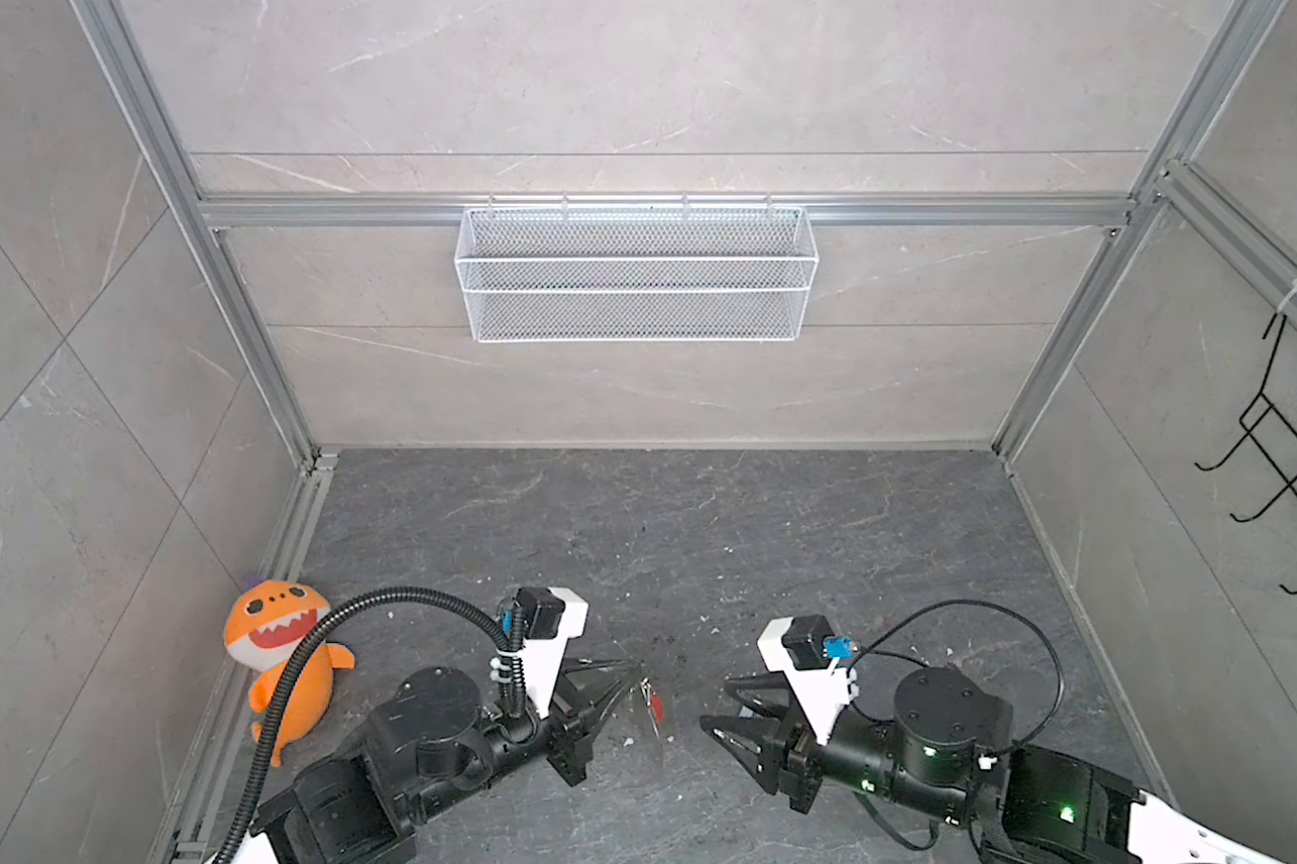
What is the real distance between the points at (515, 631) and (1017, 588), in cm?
84.1
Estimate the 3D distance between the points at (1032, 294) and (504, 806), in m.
0.989
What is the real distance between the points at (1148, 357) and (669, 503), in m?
0.671
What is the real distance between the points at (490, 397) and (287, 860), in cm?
81.6
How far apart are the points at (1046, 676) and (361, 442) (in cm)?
110.0
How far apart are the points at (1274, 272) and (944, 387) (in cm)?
45.8
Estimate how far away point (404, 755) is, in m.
0.460
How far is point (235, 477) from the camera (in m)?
1.010
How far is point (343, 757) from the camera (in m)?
0.523
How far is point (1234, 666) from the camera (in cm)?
82.5
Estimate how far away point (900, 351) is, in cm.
111.1
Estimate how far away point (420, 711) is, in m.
0.469
